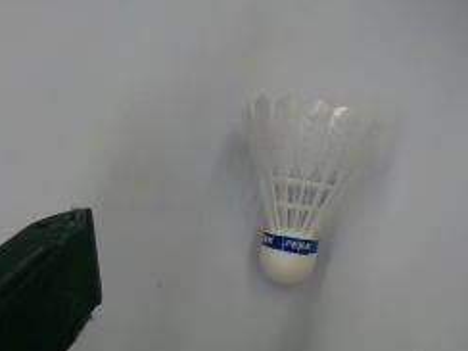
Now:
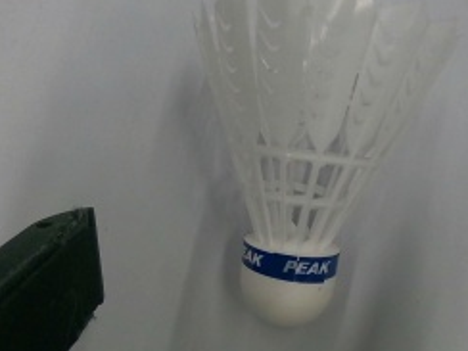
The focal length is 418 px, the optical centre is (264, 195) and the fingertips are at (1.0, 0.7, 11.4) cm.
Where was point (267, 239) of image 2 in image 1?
[276, 228]
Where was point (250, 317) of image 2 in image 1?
[263, 280]
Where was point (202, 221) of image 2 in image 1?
[237, 225]
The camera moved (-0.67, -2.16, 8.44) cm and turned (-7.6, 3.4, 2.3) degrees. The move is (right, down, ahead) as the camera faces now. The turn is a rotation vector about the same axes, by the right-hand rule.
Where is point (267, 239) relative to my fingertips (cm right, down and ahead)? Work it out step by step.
Same point in image 1: (276, 228)
Lens distortion: small
Corrected for the turn = (276, 228) rotated by (7.6, -3.4, -2.3) degrees = (251, 172)
Disparity in y = 172 - 239 = -67 px
Pixels from centre = 172 - 195 = -23 px
Depth = (focal length * move down - pixels from centre * move ahead) / disparity = (418 * (-2.16) - (-23) * 8.44) / (-67) = (-902.88 - (-194.12)) / (-67) = -708.76 / (-67) = 10.6 cm
Right of the camera = (x - centre x) * depth / focal length = (267 - 264) * 10.6 / 418 = 0.1 cm
Down from the camera = (y - centre y) * depth / focal length = (239 - 195) * 10.6 / 418 = 1.1 cm
Offset = (right, down, depth) - fingertips = (0.1, 1.1, 10.6) - (1.0, 0.7, 11.4) = (-0.9, 0.4, -0.8) cm
If I closed now, would that point be between the fingertips? yes
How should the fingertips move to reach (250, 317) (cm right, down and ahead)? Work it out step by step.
Same point in image 1: (263, 280)
Lens distortion: small
Corrected for the turn = (263, 280) rotated by (7.6, -3.4, -2.3) degrees = (241, 224)
Disparity in y = 224 - 317 = -93 px
Pixels from centre = 224 - 195 = 29 px
Depth = (focal length * move down - pixels from centre * move ahead) / disparity = (418 * (-2.16) - 29 * 8.44) / (-93) = (-902.88 - 244.76) / (-93) = -1147.64 / (-93) = 12.3 cm
Right of the camera = (x - centre x) * depth / focal length = (250 - 264) * 12.3 / 418 = -0.4 cm
Down from the camera = (y - centre y) * depth / focal length = (317 - 195) * 12.3 / 418 = 3.6 cm
Offset = (right, down, depth) - fingertips = (-0.4, 3.6, 12.3) - (1.0, 0.7, 11.4) = (-1.4, 2.9, 0.9) cm
If I closed now, would that point be between the fingertips? no
